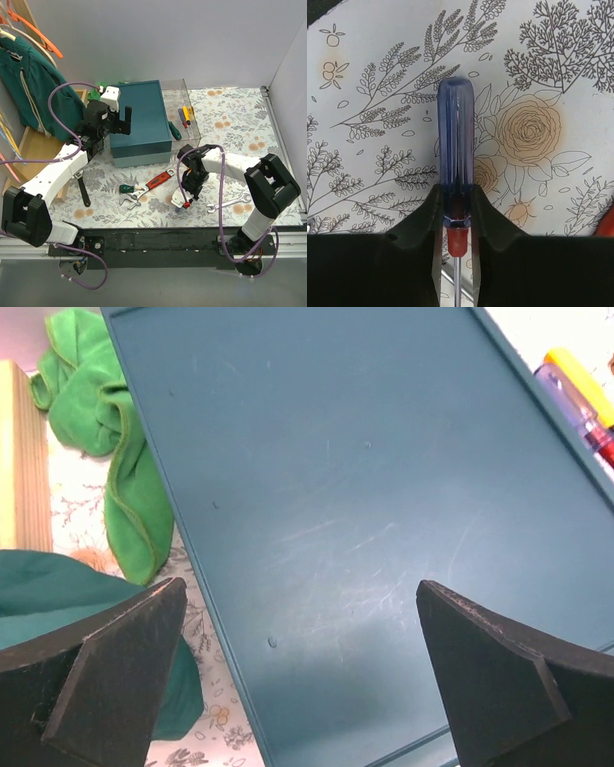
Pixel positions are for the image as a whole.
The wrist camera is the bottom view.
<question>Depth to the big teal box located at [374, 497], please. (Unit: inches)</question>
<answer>Approximately 8.6 in</answer>
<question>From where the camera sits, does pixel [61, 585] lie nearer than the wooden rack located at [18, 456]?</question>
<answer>Yep</answer>
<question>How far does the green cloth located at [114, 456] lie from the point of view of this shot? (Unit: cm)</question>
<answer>Approximately 34.9 cm</answer>
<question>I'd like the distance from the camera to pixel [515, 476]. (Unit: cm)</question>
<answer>Approximately 22.4 cm</answer>
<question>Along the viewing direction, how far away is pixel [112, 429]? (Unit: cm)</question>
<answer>Approximately 37.6 cm</answer>
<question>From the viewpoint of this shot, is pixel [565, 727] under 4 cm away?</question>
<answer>Nope</answer>
